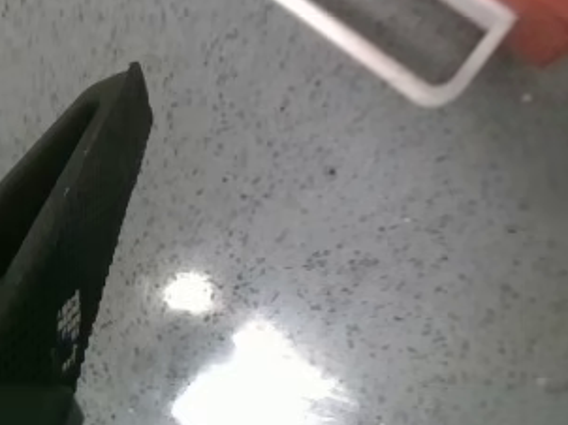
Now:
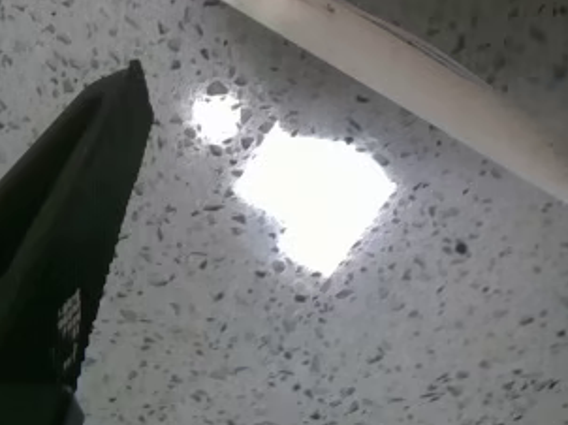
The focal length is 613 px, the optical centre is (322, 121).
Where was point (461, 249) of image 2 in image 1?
[332, 172]
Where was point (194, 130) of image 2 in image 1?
[207, 96]
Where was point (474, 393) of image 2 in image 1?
[332, 265]
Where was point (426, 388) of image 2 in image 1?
[305, 259]
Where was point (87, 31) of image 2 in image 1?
[167, 42]
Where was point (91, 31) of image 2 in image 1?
[169, 43]
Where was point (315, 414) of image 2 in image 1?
[239, 275]
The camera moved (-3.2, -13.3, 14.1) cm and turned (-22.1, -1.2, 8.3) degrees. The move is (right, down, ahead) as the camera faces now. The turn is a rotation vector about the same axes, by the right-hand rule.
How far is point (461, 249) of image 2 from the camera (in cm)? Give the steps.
Match in image 1: (332, 172)
Lens distortion: small
Corrected for the turn = (332, 172) rotated by (22.1, 1.2, -8.3) degrees = (335, -73)
Parallax in y = -73 - 249 = -322 px
Pixels from centre = -73 - 121 = -194 px
Depth = (focal length * move down - pixels from centre * move ahead) / parallax = (613 * (-13.3) - (-194) * 14.1) / (-322) = (-8152.9 - (-2735.4)) / (-322) = -5417.5 / (-322) = 16.8 cm
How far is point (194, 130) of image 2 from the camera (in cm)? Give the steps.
Match in image 1: (207, 96)
Lens distortion: small
Corrected for the turn = (207, 96) rotated by (22.1, 1.2, -8.3) degrees = (190, -138)
Parallax in y = -138 - 130 = -268 px
Pixels from centre = -138 - 121 = -259 px
Depth = (focal length * move down - pixels from centre * move ahead) / parallax = (613 * (-13.3) - (-259) * 14.1) / (-268) = (-8152.9 - (-3651.9)) / (-268) = -4501 / (-268) = 16.8 cm
